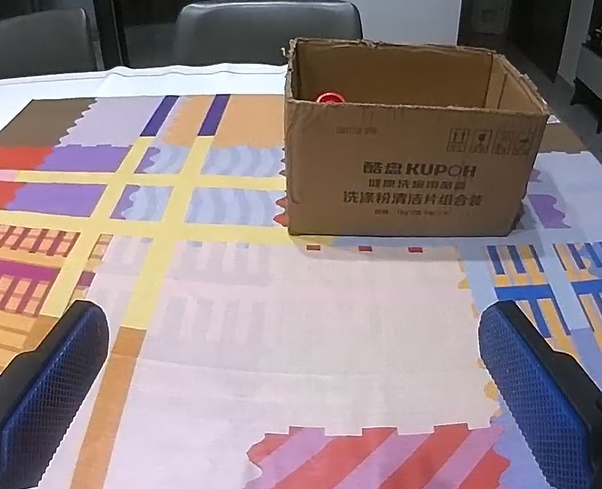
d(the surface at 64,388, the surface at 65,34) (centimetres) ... 103.1
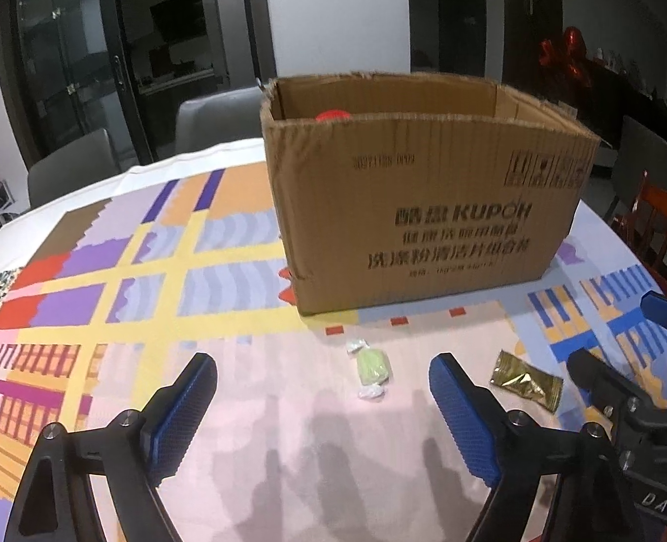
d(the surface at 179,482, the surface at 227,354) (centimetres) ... 10.3
